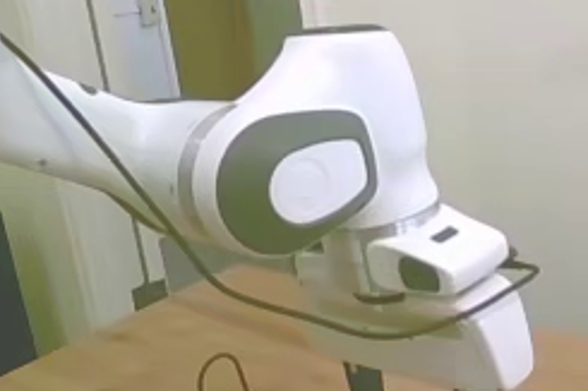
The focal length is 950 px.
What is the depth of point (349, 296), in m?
0.69
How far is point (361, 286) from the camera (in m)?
0.64
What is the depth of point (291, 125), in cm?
55.8
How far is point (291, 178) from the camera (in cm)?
55.4
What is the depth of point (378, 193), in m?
0.62
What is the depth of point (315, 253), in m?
0.72
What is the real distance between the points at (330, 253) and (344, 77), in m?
0.13
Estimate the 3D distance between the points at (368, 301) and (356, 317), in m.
0.04
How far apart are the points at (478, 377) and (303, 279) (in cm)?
16.3
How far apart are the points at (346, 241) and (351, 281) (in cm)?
3.0
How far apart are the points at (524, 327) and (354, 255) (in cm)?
12.2
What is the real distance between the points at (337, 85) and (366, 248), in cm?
11.2
